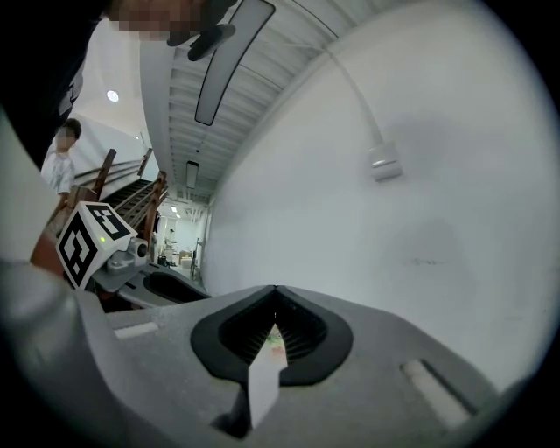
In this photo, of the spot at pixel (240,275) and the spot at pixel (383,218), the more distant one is the spot at pixel (240,275).
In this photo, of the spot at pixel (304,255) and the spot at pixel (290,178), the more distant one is the spot at pixel (290,178).
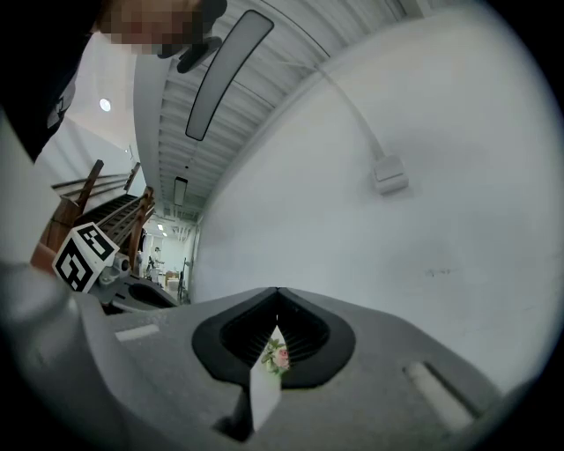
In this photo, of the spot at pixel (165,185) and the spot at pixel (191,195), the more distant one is the spot at pixel (191,195).
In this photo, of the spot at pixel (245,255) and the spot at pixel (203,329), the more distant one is the spot at pixel (245,255).
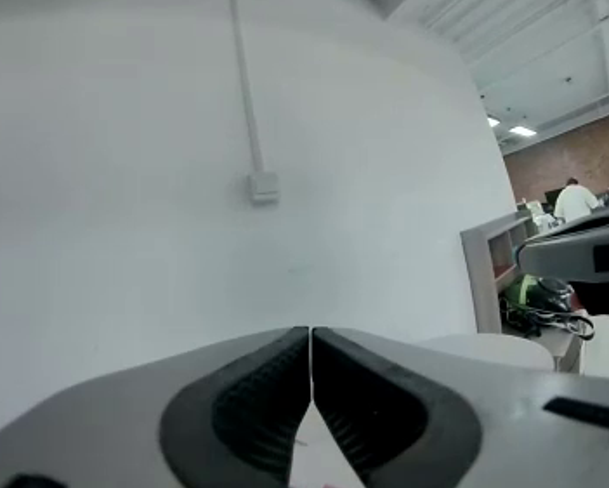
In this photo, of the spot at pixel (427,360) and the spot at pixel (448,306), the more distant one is the spot at pixel (448,306).
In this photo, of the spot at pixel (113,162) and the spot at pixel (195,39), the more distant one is the spot at pixel (195,39).
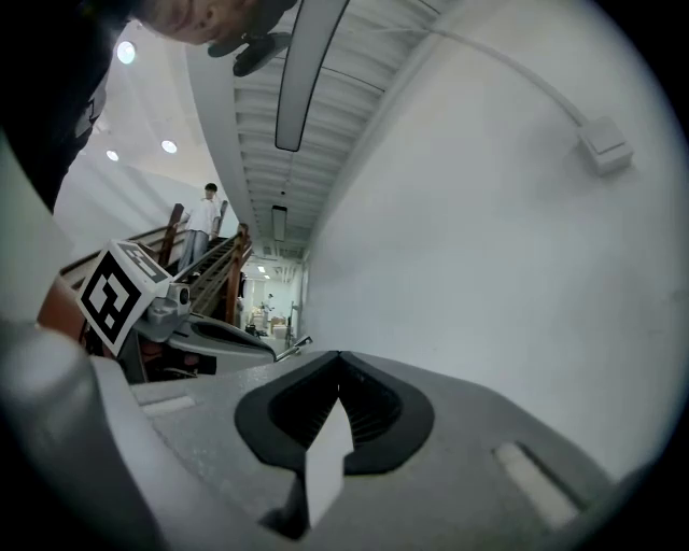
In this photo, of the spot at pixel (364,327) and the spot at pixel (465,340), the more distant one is the spot at pixel (364,327).
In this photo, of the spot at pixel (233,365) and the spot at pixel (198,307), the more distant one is the spot at pixel (198,307).
